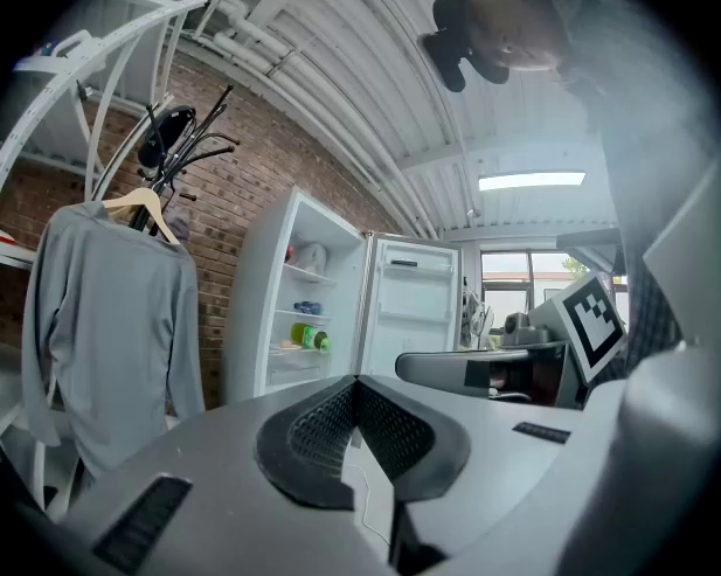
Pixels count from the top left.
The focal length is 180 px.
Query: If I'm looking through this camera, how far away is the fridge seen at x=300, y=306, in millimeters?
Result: About 979 millimeters
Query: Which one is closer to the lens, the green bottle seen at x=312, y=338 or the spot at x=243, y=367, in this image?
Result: The spot at x=243, y=367
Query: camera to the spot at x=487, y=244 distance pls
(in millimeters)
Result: About 2917 millimeters
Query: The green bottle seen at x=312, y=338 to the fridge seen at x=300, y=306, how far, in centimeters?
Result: About 23 centimeters
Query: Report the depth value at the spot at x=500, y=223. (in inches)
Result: About 104 inches
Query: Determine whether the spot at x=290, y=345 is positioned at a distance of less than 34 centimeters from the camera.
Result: No
